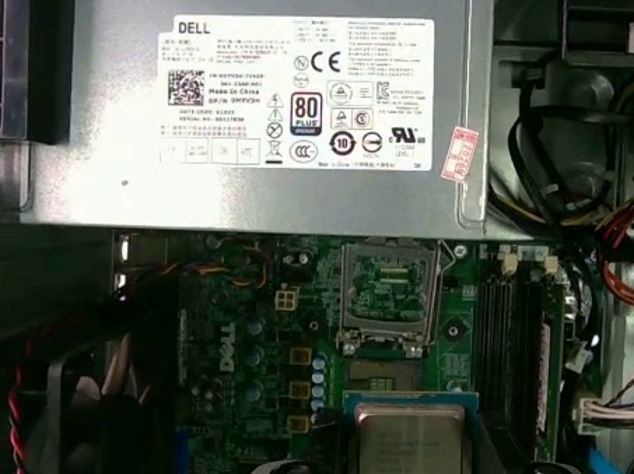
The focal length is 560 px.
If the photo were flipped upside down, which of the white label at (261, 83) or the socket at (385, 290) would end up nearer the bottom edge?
The white label
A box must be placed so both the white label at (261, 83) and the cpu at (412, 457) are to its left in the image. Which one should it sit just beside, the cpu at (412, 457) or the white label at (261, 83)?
The cpu
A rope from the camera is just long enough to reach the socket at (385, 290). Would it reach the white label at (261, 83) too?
Yes
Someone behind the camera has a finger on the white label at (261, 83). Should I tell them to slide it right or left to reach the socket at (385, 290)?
Right
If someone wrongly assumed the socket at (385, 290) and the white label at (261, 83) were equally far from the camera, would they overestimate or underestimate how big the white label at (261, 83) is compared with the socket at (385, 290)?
Overestimate
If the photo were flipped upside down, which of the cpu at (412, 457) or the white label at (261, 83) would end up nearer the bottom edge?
The white label
